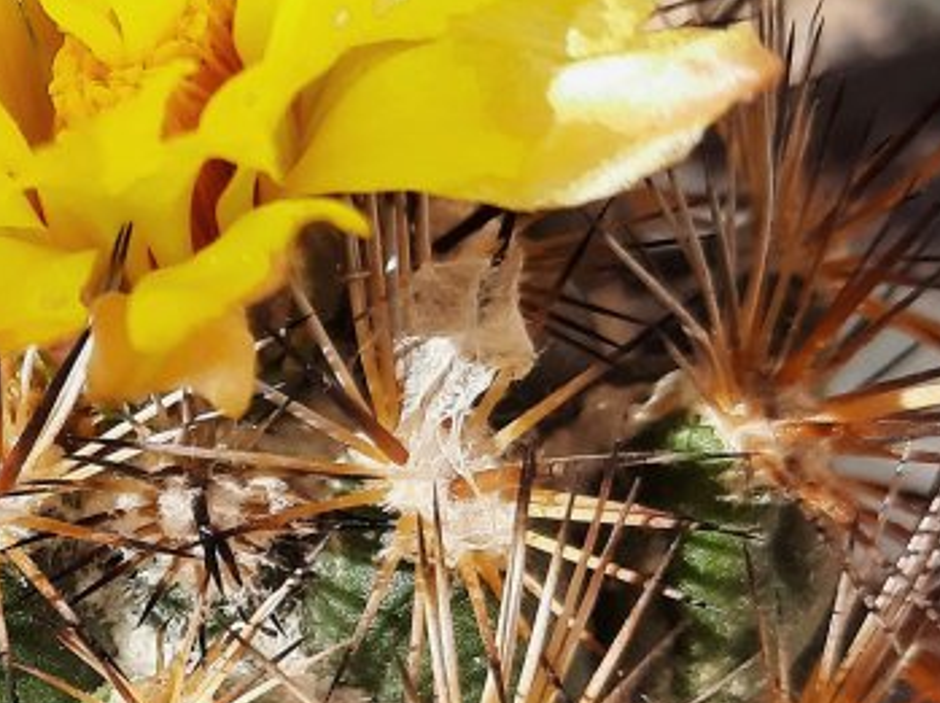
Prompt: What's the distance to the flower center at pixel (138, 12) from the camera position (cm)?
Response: 12.1 cm.

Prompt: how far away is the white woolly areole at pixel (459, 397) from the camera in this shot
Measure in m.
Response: 0.126 m.

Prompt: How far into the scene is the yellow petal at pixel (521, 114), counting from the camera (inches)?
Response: 4.4 in.

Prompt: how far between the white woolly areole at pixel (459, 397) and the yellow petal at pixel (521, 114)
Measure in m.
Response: 0.018 m.

